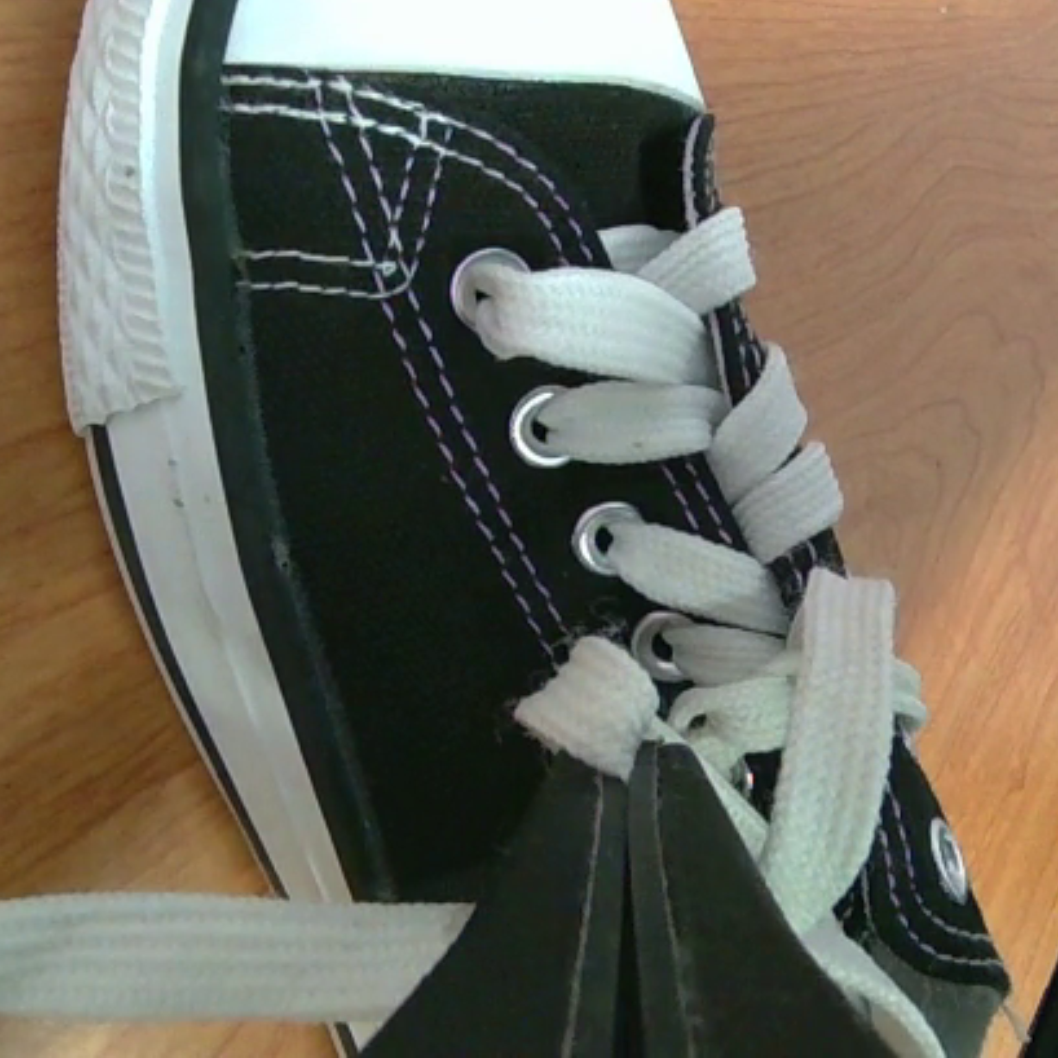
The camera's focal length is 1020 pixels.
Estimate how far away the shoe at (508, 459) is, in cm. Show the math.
Actual span ≈ 7.9 cm
Edges: (136, 598), (783, 357)
Span in the image = √((783 − 136)² + (598 − 357)²) = 690 px
Distance = focal length × actual span / span in the image = 1020 × 7.9 / 690 = 11.7 cm
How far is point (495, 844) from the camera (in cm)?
11.3
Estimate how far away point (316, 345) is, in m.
0.104
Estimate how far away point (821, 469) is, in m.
0.125
